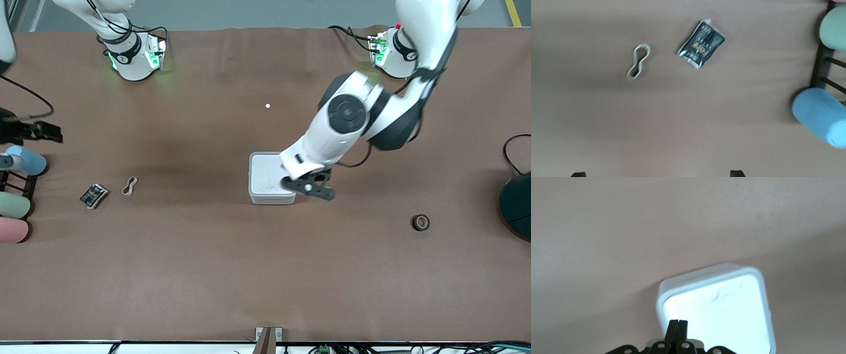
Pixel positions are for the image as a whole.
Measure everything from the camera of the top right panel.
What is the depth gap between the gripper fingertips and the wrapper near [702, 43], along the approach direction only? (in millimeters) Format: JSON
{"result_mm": 283}
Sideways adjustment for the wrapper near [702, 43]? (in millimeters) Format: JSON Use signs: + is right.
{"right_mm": 61}
